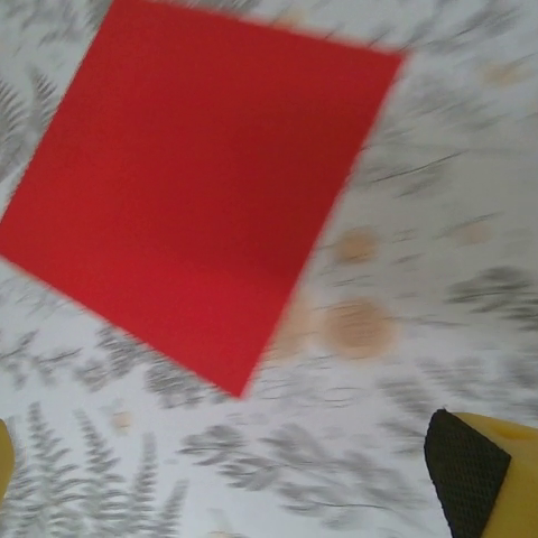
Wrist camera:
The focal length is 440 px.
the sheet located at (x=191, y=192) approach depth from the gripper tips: 16.5cm.
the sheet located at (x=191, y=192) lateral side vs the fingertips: Left.
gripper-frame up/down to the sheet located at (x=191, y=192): Up: 0.8cm.
